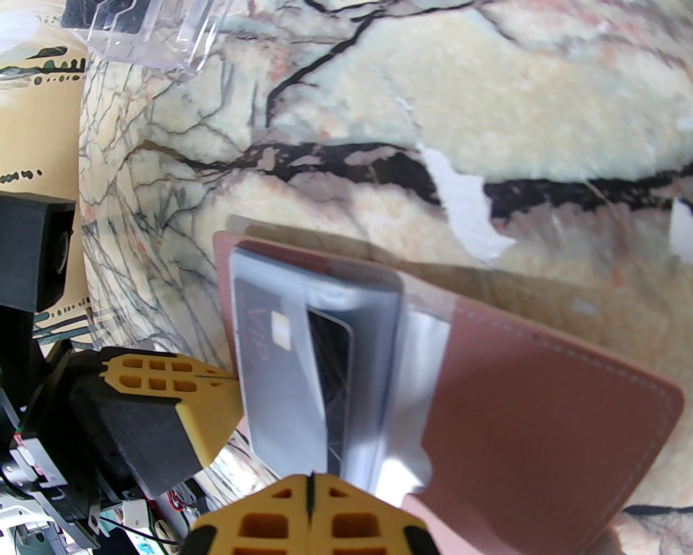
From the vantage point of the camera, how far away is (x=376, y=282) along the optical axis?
9.1 centimetres

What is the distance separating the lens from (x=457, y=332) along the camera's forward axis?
7.4 centimetres

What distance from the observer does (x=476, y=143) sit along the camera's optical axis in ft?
0.234

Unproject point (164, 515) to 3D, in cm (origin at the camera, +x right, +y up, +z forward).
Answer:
(-26.3, -41.8, 49.9)

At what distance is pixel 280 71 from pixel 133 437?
14.5cm

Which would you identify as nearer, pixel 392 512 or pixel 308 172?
pixel 392 512

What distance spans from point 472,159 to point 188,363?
144 millimetres

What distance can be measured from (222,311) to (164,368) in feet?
0.124

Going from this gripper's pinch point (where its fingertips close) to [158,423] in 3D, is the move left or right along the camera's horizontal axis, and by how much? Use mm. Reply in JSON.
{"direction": "left", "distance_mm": 61}

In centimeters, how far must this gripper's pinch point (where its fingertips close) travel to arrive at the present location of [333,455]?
1.8

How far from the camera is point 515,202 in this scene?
68 millimetres

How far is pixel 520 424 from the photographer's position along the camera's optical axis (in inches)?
2.44

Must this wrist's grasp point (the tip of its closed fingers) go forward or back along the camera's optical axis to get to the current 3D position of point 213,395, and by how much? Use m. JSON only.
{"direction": "forward", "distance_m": 0.049}

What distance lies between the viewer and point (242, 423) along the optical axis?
178 millimetres

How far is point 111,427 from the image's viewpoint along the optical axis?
115 millimetres

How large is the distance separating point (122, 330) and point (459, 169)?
0.353 meters

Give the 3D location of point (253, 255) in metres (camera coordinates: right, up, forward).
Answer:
(-0.019, 0.008, 0.116)

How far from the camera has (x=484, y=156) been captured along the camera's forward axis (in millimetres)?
71

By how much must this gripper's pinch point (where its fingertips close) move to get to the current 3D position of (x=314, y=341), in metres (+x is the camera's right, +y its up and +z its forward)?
(-0.002, 0.032, 0.011)

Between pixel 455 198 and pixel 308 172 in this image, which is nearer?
pixel 455 198

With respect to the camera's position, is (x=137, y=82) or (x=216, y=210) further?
(x=137, y=82)

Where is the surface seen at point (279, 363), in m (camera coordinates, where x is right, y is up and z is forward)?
(-0.011, -0.027, 0.115)

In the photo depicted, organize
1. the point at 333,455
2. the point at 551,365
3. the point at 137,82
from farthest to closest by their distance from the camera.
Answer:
the point at 137,82 > the point at 333,455 > the point at 551,365

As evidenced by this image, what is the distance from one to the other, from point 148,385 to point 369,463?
0.091 meters

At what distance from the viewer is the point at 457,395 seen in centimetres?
7.4

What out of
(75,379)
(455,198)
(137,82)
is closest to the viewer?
(455,198)

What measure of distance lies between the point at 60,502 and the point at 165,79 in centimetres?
21.3
